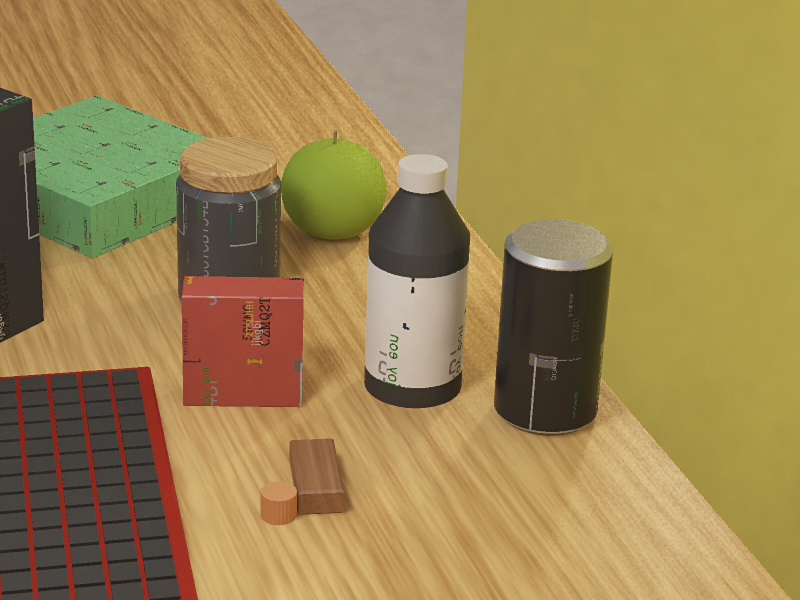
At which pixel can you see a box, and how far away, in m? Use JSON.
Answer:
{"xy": [242, 341], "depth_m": 1.216}

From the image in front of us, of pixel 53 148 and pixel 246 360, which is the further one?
pixel 53 148

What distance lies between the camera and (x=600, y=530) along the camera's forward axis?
1.13 m

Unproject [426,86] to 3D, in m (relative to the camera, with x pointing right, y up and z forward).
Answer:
(0.049, 0.392, 3.597)

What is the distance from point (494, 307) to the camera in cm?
137.1

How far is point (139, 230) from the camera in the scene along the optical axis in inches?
56.82

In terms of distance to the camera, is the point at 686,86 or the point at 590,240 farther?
the point at 686,86

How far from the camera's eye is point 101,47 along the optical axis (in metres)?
1.80

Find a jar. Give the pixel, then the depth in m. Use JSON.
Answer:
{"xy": [228, 210], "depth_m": 1.295}

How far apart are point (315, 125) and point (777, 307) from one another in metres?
0.42

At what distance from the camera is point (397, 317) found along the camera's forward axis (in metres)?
1.22

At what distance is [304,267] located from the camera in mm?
1415

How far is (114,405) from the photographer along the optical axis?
1207 millimetres

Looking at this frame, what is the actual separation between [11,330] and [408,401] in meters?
0.28

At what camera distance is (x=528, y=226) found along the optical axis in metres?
1.21

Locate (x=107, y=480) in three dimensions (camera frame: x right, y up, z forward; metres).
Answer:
(-0.168, -0.104, 1.126)

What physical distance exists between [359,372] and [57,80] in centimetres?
57.0

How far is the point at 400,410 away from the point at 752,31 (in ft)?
1.85

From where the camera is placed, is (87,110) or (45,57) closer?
(87,110)
